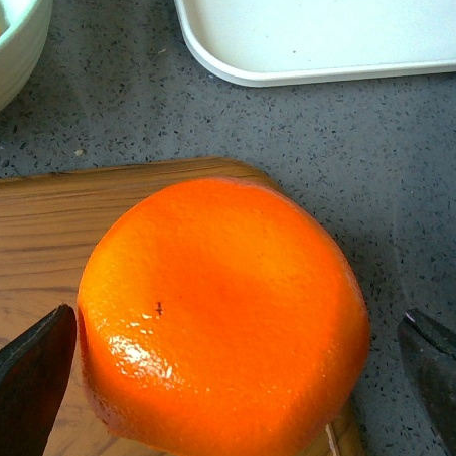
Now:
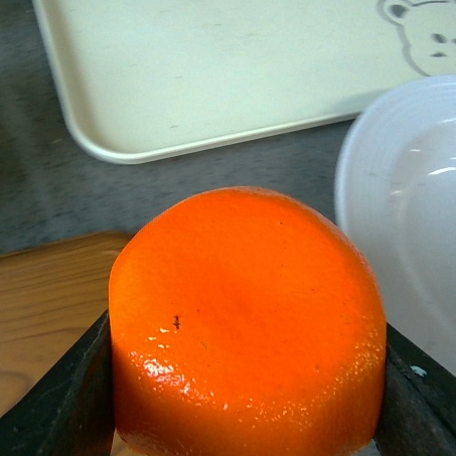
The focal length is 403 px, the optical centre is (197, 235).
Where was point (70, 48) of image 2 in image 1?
out of view
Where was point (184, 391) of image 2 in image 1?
moved
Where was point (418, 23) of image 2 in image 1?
out of view
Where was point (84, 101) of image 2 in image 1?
[194, 9]
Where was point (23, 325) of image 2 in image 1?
hidden
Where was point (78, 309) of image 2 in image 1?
hidden
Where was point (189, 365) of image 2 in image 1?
moved
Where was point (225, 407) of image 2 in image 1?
moved
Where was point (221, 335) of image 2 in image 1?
moved
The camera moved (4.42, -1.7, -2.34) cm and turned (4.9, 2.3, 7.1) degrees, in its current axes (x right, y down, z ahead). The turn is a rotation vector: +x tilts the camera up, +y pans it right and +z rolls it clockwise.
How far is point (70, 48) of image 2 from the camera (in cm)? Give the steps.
Match in image 1: out of view, so can't triangulate
Depth by eye ~ 25.5 cm
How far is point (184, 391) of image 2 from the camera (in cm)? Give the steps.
Match in image 1: it moved, so can't triangulate
Depth by eye ~ 7.5 cm
